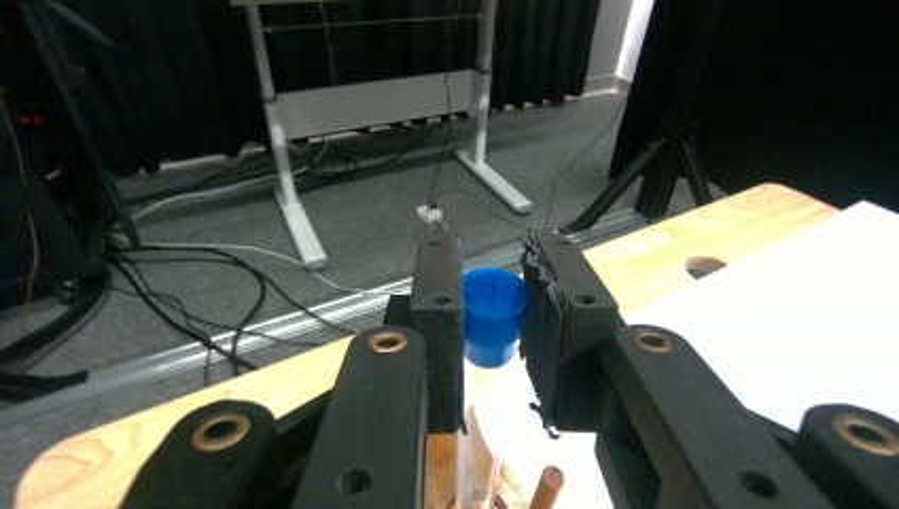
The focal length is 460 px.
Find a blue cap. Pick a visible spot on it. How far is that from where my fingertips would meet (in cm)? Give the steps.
Where the fingertips would meet: at (488, 285), depth ≈ 11.4 cm
Blue cap: at (492, 312), depth ≈ 9.3 cm
Ahead = object depth - fingertip depth = 9.3 - 11.4 = -2.1 cm
Right of the fingertips ≈ -0.1 cm
Down from the fingertips ≈ 0.4 cm
Straight-line distance = √(ahead² + right² + down²) = √((-2.1)² + (-0.1)² + 0.4²) = 2.1 cm
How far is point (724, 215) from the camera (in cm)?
53.5
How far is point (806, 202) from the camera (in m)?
0.56
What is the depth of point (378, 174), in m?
1.84
